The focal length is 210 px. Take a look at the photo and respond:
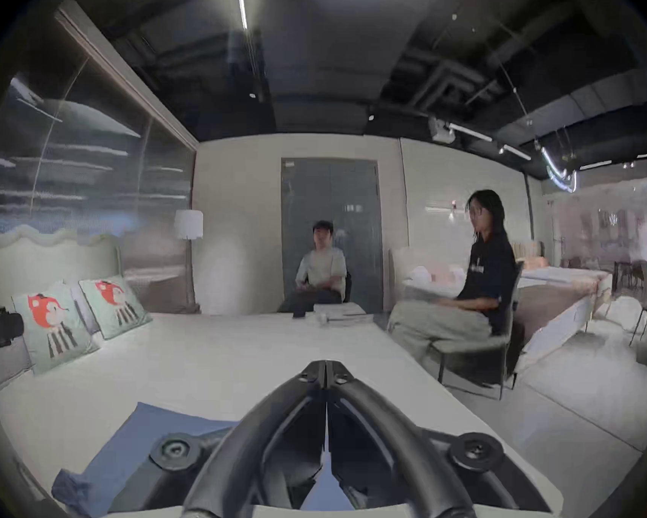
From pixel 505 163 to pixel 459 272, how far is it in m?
3.27

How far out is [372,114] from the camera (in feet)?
7.22

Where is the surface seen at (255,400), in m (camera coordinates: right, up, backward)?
(-0.187, -0.378, -0.478)

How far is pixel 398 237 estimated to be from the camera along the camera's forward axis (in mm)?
3112

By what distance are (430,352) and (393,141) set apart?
10.747 ft

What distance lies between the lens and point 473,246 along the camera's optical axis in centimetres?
112.2

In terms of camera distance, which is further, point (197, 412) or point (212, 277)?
point (212, 277)

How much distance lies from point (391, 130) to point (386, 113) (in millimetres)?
374

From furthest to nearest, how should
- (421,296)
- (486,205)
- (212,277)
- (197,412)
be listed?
(212,277)
(421,296)
(486,205)
(197,412)

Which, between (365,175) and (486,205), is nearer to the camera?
(486,205)

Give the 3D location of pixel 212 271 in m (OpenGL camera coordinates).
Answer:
(-1.599, -0.170, -2.842)

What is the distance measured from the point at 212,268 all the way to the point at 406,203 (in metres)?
3.06

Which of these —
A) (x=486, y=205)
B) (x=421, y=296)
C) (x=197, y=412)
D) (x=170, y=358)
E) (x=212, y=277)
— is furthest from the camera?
(x=212, y=277)

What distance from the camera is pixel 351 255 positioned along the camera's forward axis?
3.06 metres

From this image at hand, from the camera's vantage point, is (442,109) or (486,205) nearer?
(486,205)

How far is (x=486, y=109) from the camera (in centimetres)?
247.5

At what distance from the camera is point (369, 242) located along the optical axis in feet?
10.10

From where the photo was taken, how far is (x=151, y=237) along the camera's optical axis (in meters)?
1.87

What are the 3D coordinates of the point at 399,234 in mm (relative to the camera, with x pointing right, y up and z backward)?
(1147, 380, -3112)

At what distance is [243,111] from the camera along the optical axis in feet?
9.38

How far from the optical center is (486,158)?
10.757ft

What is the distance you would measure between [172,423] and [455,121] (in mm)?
3798

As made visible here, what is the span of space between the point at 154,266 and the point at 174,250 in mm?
492
